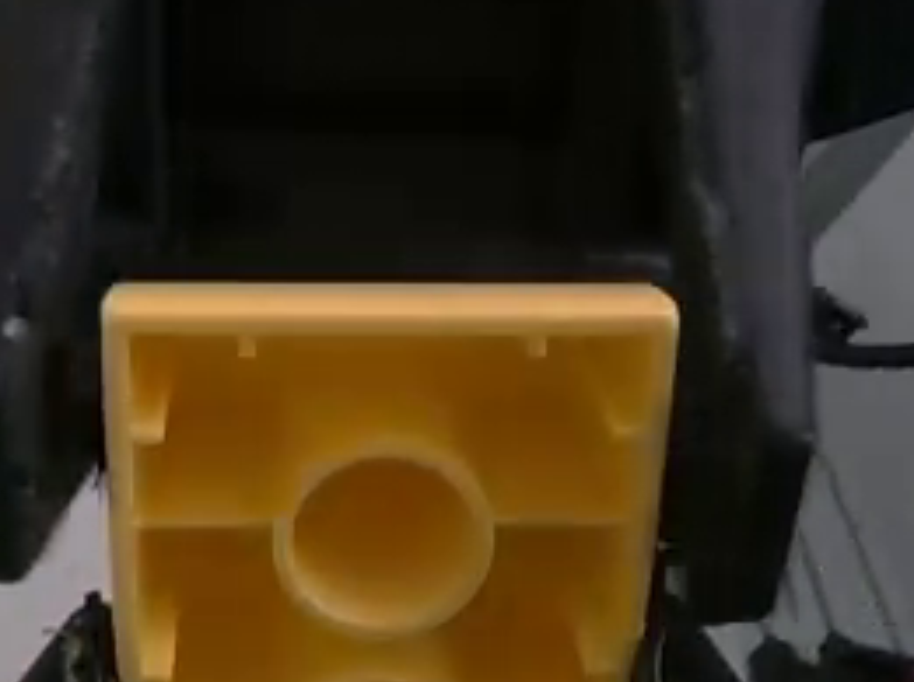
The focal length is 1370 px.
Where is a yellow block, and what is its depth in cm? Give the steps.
Pixel: (383, 491)
Edges: (117, 633), (639, 633)
Span in pixels = 639 - 117 = 522 px
Real span: about 3.0 cm
Depth = focal length * real span / span in pixels = 1370 * 3.0 / 522 = 7.9 cm
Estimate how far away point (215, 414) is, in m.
0.077
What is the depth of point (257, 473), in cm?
7.8
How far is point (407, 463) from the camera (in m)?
0.079
